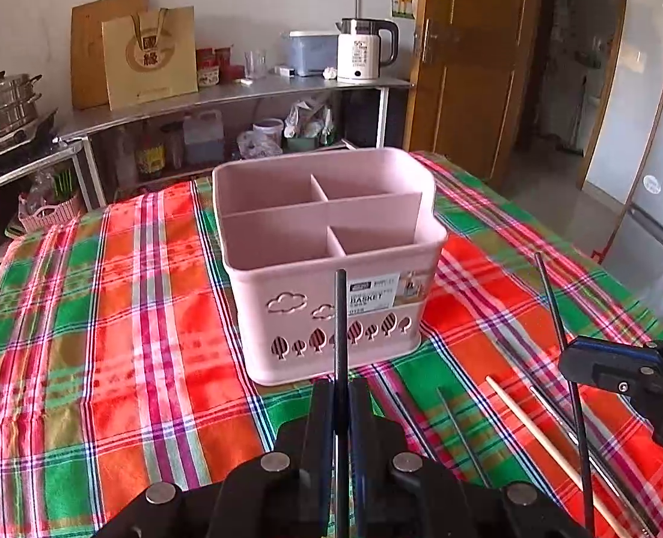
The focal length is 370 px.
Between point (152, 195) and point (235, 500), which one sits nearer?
point (235, 500)

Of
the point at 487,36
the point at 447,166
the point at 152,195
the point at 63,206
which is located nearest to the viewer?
the point at 152,195

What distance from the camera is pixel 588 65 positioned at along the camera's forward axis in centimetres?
267.5

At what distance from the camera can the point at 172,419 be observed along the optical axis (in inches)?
9.30

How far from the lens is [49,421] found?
0.712 feet

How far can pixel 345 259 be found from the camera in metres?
0.218

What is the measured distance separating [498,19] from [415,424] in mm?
1683

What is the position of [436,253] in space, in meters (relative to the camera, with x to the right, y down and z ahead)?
(0.070, -0.011, 0.240)

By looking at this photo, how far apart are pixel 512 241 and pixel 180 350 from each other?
15.86 inches

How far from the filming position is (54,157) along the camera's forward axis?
798 millimetres

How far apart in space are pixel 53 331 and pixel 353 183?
0.326 m

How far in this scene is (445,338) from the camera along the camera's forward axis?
307 mm

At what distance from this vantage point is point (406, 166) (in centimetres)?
27.7

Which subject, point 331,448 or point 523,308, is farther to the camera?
point 523,308

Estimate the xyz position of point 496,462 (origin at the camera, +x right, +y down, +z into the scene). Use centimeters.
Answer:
(11.7, 13.6, 21.7)

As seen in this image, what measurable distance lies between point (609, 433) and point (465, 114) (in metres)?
1.519

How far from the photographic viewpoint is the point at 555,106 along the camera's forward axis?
2.911 m
